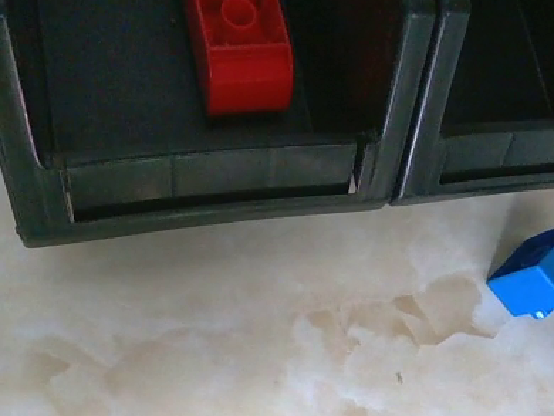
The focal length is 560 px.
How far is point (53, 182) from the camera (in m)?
0.152
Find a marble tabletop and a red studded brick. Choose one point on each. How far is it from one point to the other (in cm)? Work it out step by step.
Marble tabletop: at (260, 399), depth ≈ 19.7 cm
Red studded brick: at (237, 34), depth ≈ 20.0 cm
Difference across the image ≈ 13.0 cm
Depth difference = 20.0 − 19.7 = 0.3 cm
Straight-line distance = √(difference across the image² + depth difference²) = √(13.0² + 0.3²) = 13.0 cm
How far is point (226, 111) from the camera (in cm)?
20.3
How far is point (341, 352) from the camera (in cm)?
20.9
